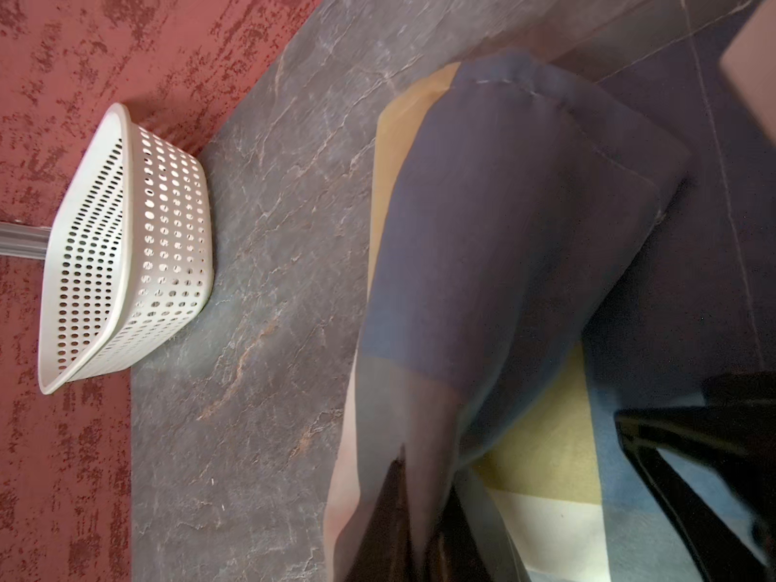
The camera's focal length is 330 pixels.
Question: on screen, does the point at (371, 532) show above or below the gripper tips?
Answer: below

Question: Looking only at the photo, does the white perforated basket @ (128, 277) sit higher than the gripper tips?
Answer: yes

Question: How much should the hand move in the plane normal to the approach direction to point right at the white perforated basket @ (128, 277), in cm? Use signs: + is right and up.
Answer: (-24.9, -3.1)

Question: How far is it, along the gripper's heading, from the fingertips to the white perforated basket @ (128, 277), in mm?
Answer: 191

